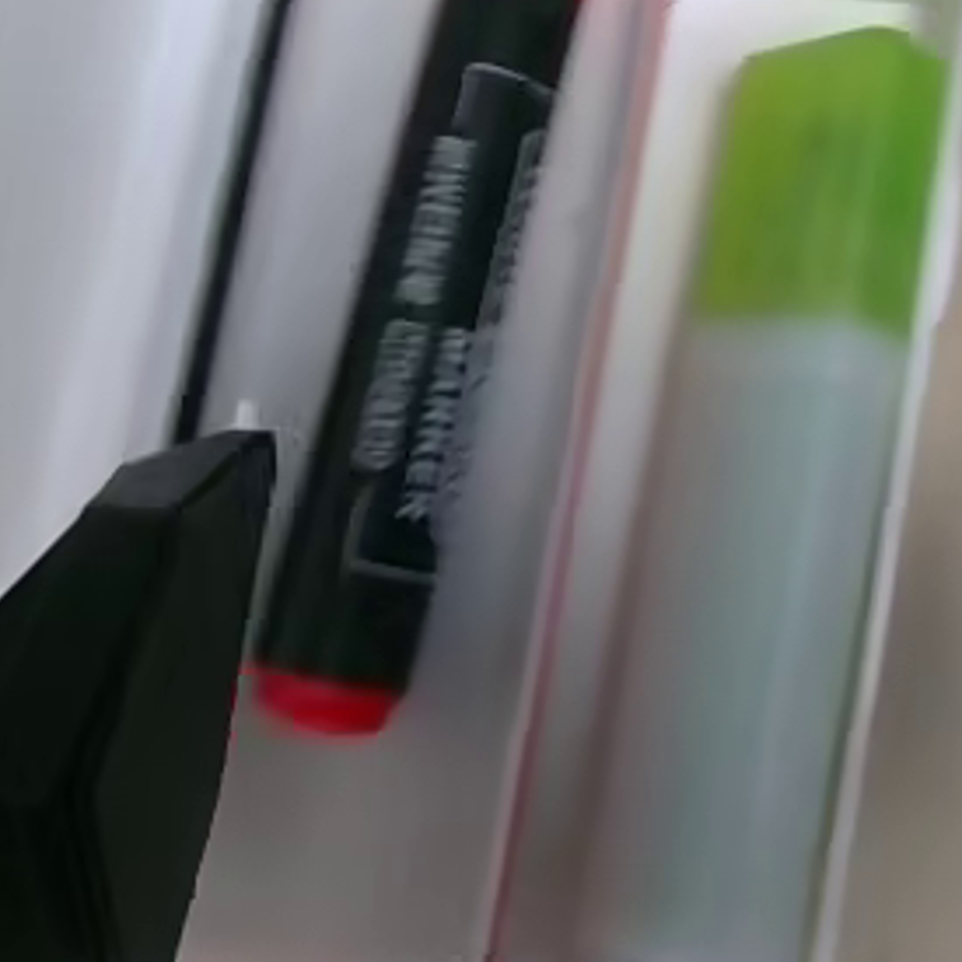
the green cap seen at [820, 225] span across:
0.026 m
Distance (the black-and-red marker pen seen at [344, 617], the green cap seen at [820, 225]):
0.069 m
